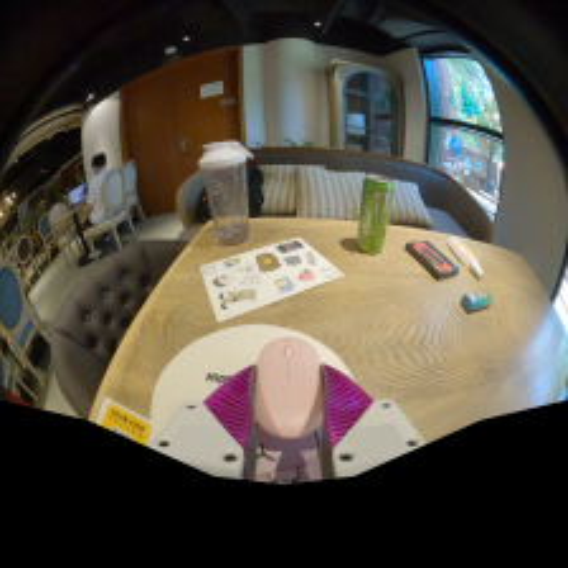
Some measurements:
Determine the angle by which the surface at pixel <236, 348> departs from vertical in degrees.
89°
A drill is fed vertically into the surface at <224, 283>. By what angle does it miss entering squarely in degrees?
1°
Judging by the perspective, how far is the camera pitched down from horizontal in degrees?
39°
